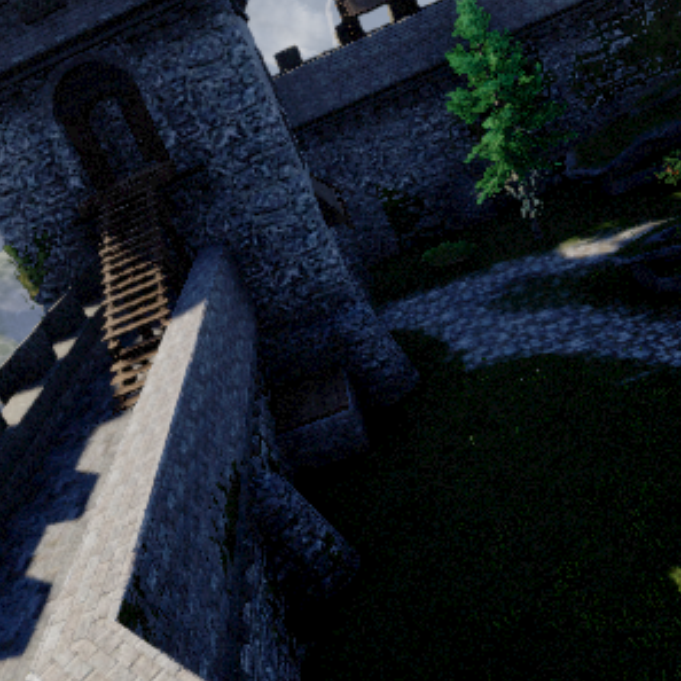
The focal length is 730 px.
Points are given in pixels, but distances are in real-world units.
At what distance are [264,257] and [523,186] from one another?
40.4ft

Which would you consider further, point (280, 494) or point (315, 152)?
point (315, 152)

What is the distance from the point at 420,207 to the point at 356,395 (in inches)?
633

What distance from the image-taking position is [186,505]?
11257mm

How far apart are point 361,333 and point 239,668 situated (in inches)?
525

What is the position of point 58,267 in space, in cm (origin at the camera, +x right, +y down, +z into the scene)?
(-935, -244, 2313)

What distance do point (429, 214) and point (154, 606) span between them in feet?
103

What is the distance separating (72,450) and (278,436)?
7.78 meters

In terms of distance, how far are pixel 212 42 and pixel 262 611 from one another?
15.6 metres

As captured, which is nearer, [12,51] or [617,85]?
[12,51]

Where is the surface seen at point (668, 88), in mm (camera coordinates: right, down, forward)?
(14019, -11087, 32990)

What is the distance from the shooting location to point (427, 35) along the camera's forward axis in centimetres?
3411

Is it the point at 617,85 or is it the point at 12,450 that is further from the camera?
the point at 617,85

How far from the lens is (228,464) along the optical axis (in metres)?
14.2

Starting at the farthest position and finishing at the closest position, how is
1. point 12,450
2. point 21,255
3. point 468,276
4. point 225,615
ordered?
point 468,276 > point 21,255 > point 12,450 > point 225,615

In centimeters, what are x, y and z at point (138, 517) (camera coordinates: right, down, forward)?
(-270, 230, 970)

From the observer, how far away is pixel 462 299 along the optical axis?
29166mm

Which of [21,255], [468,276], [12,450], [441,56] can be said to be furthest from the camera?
[441,56]

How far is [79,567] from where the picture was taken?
30.0ft

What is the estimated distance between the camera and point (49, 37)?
65.6 feet

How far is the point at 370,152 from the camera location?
36.5 m

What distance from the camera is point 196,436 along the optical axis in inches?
507

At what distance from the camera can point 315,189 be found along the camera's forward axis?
88.8 ft
